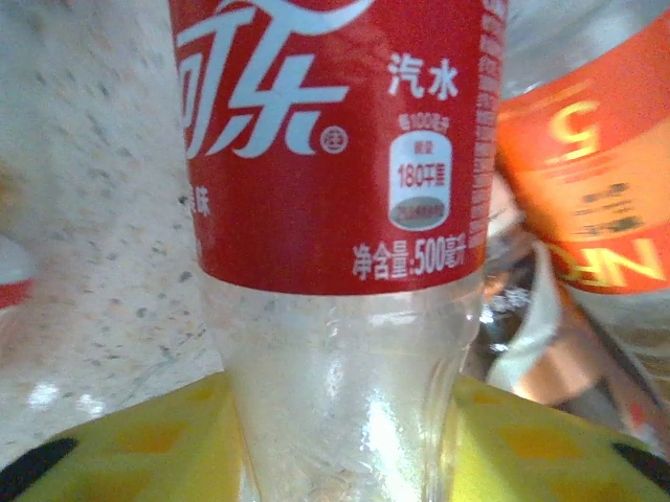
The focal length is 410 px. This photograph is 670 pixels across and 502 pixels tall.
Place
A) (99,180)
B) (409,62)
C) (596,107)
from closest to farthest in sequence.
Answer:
(409,62)
(596,107)
(99,180)

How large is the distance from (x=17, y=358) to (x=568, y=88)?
182mm

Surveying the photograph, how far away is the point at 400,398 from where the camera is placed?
0.068 metres

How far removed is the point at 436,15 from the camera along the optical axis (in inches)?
2.08

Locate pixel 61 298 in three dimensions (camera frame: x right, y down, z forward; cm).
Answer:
(-9.0, 1.6, 13.2)

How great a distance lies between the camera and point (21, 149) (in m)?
0.124

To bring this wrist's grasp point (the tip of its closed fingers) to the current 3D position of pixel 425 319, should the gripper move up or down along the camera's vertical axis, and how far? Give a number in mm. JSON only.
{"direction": "up", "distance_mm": 23}

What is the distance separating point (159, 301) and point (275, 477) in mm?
84

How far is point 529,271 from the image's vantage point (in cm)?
13.1

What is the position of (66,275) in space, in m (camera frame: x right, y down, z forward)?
(-0.087, 0.008, 0.131)

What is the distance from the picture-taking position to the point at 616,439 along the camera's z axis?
0.206 ft

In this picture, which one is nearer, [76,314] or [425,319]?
[425,319]

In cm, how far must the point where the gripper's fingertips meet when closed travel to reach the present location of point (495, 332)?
6.7

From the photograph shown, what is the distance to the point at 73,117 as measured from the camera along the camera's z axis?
0.414 feet

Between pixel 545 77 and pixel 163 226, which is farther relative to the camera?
pixel 163 226

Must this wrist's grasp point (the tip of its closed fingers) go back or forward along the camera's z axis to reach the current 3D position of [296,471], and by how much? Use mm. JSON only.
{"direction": "back", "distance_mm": 22}

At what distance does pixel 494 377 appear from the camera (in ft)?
0.458

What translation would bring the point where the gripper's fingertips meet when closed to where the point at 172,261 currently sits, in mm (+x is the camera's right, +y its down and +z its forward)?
(-57, -30, 46)

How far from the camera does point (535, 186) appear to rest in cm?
12.4

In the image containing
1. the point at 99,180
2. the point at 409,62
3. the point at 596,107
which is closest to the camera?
the point at 409,62

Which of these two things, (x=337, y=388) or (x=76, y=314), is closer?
(x=337, y=388)

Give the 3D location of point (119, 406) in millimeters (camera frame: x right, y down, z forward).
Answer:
(-75, 54, 141)

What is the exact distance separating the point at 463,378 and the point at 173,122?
11.6 centimetres

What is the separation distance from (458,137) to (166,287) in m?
0.114

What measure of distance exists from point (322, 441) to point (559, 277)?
113 millimetres

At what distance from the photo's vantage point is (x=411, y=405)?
0.069 meters

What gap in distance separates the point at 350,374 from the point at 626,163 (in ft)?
0.322
